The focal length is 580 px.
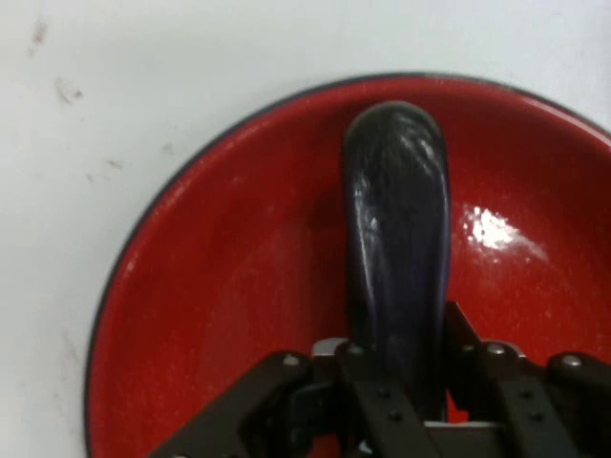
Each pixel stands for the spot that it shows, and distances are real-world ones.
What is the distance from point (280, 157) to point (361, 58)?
67 millimetres

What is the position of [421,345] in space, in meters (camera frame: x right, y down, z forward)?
(0.033, 0.033, 0.164)

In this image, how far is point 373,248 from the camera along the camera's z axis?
0.536ft

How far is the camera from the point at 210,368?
0.814 feet

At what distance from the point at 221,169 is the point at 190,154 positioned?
0.04 m

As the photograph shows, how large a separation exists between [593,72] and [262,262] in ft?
0.55

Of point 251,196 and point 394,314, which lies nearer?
point 394,314

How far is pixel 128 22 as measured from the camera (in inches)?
11.25

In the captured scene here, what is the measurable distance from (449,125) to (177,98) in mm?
127

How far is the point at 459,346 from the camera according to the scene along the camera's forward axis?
0.15m

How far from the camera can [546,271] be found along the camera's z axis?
0.796 feet

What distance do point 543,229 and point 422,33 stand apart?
10.5 centimetres

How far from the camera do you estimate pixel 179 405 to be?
24.5cm

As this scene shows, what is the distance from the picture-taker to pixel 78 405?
254 mm

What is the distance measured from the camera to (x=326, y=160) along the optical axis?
248 millimetres

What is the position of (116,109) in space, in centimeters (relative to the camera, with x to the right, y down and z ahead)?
(-9.0, -5.7, 27.7)

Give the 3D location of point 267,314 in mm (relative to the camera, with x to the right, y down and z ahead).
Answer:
(-17, 37, 250)

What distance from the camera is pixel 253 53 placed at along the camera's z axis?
276 mm

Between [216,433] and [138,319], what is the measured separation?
13.9 cm

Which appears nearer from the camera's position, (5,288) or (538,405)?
(538,405)

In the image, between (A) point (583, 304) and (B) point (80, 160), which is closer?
(A) point (583, 304)

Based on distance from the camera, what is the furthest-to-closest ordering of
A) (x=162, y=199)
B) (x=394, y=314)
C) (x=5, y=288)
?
(x=5, y=288)
(x=162, y=199)
(x=394, y=314)

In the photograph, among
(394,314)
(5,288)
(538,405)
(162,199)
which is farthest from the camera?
(5,288)
